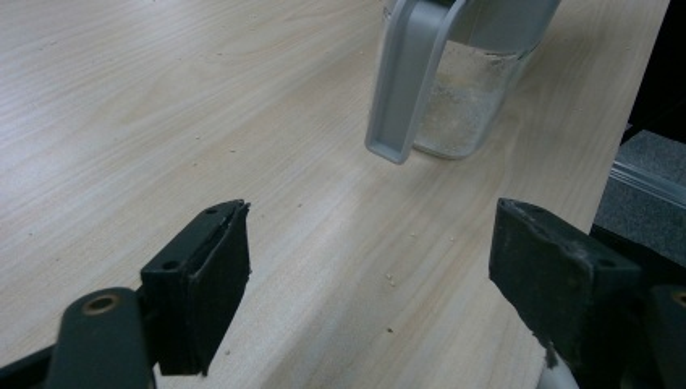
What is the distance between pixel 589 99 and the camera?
0.252 meters

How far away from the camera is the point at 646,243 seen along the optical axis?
1066 millimetres

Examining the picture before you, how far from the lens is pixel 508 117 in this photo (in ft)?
0.761

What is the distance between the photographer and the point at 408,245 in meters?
0.165

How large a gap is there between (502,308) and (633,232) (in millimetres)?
1264

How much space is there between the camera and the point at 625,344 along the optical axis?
0.063 metres

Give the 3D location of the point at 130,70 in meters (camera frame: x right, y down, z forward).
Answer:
(-0.141, -0.082, 0.231)

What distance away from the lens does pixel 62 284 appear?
141 millimetres

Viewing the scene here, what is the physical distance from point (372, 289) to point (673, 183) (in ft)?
5.080

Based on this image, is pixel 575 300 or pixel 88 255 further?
pixel 88 255

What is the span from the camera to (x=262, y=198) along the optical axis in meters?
0.176

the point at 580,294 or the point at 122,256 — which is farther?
the point at 122,256

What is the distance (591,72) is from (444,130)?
18.3 cm

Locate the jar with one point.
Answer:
(465, 106)

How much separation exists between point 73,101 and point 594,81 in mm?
361

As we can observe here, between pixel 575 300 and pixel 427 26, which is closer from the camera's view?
pixel 575 300

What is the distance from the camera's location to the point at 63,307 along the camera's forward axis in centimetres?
13.6

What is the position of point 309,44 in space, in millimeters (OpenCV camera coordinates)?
(-26, -115, 269)
